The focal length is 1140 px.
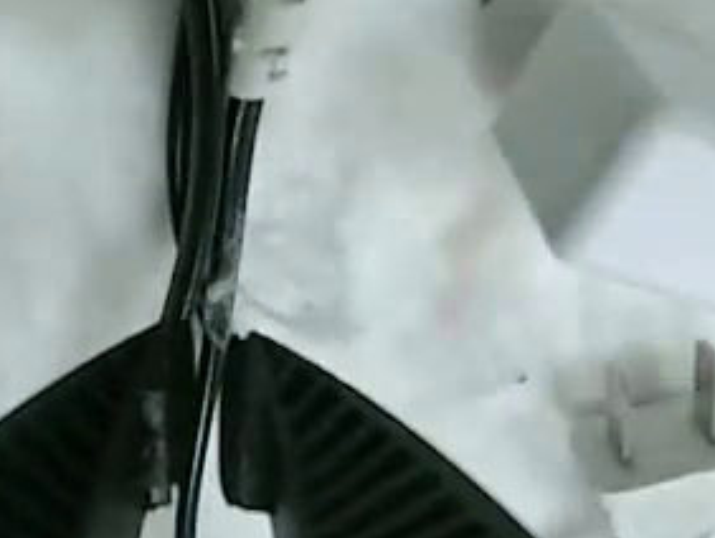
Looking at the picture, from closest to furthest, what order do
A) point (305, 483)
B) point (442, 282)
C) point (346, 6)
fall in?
point (305, 483)
point (346, 6)
point (442, 282)

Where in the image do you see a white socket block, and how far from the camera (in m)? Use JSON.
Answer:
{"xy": [711, 201], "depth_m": 0.121}

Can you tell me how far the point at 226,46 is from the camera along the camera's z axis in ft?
0.45

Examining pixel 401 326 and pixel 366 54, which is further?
pixel 401 326

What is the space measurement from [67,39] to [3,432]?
54mm

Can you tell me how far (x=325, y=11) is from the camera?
140 mm

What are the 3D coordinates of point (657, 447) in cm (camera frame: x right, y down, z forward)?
(4.2, 2.5, 16.5)

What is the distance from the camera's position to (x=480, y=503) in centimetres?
10.6

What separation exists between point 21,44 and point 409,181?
0.174 ft

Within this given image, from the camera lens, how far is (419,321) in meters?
0.16

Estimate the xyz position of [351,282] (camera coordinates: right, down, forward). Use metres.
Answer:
(-0.001, 0.002, 0.160)

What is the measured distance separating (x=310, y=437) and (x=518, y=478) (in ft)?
0.23

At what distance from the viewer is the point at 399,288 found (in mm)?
161

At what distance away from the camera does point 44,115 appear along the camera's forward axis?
145mm

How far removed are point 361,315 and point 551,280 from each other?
27 mm

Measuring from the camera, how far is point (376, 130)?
0.487 feet

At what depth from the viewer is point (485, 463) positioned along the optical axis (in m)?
0.18

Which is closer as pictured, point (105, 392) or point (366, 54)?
point (105, 392)
